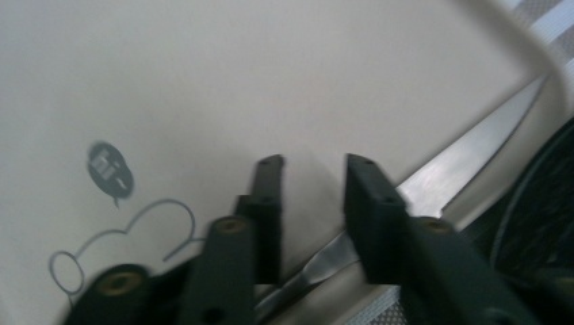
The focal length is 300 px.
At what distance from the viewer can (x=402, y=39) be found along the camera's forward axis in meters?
0.136

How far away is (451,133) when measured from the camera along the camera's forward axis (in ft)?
0.422

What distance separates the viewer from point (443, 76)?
0.433 ft

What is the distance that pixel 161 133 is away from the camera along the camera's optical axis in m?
0.142

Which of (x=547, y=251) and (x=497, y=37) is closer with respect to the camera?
(x=547, y=251)

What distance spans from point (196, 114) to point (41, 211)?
0.090 m

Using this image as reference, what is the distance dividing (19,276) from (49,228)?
0.084 feet

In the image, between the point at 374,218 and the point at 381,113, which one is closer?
the point at 374,218

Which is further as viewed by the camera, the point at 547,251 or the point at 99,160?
the point at 99,160

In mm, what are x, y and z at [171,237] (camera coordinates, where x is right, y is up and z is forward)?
(-53, -35, 134)

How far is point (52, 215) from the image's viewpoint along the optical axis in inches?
5.58

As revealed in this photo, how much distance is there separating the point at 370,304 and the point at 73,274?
0.135m

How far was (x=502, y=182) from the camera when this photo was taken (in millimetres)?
119

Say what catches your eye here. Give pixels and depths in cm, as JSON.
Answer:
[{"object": "dark speech bubble", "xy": [110, 169], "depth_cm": 14.2}]

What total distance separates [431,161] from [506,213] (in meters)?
0.034

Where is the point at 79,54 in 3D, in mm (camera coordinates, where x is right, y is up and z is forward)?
(-108, 56, 153)

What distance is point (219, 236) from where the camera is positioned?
6.6 centimetres

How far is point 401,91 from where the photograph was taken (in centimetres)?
13.3
